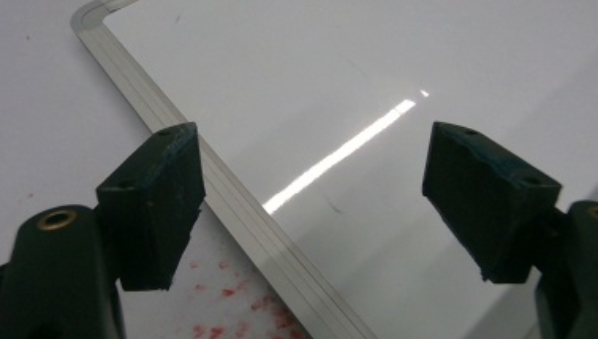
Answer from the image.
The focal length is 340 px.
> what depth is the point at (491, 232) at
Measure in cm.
8.0
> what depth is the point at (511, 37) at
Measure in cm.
18.9
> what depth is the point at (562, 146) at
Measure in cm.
15.2
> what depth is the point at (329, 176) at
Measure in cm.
15.0
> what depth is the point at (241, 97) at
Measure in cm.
17.5
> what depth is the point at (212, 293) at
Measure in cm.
13.5
